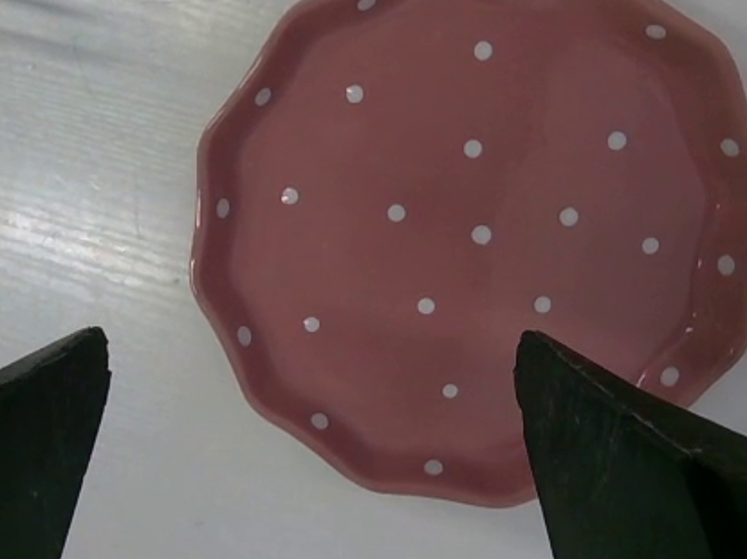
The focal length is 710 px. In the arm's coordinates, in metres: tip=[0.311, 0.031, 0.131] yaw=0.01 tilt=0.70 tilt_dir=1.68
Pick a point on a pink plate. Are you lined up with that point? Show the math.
Pink plate: pixel (482, 143)
Going straight down, the gripper lands at: (349, 253)
Offset right in the picture ≈ 0.047 m
Offset up in the picture ≈ 0.040 m
Picture right, in the arm's axes = (cos(yaw), sin(yaw)) = (cos(0.01), sin(0.01)) = (1.000, 0.010)
Picture up, in the arm's axes = (-sin(yaw), cos(yaw)) = (-0.010, 1.000)
Move = offset right * picture right + offset up * picture up = 0.047 * (1.000, 0.010) + 0.040 * (-0.010, 1.000) = (0.047, 0.040) m
New position = tip + move = (0.311, 0.031) + (0.047, 0.040) = (0.358, 0.071) m
Length of the move = sqrt(0.047^2 + 0.040^2) = 0.062 m
Lined up (within 0.02 m)? 0.062 >= 0.02, so no
